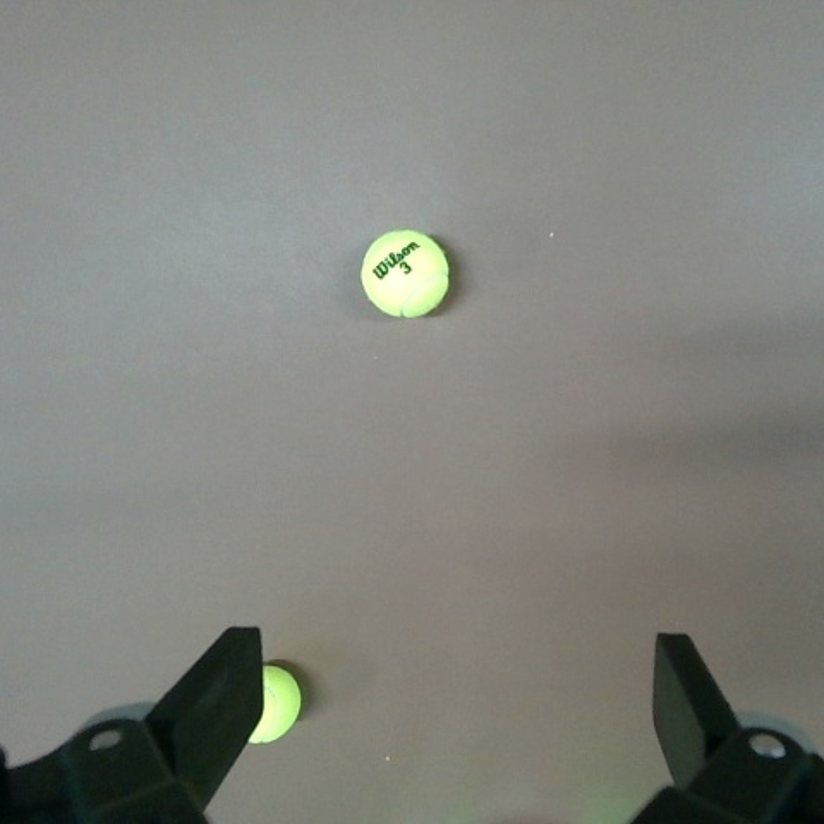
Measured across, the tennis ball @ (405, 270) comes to 6.6 cm.
